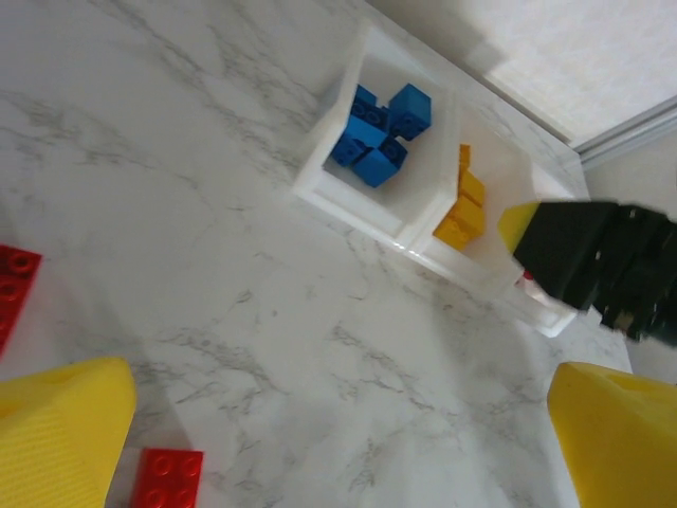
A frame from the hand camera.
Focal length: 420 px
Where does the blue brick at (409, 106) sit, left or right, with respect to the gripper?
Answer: right
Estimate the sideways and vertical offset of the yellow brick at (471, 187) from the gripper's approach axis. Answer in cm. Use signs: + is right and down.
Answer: 14.4, 9.5
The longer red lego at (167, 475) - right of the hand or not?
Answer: Nope
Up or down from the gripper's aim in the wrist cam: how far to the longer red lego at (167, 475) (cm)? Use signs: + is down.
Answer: 14.4
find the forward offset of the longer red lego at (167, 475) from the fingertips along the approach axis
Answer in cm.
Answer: 6.5
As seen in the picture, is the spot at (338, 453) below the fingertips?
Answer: Yep
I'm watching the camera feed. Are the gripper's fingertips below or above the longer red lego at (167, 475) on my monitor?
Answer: Above
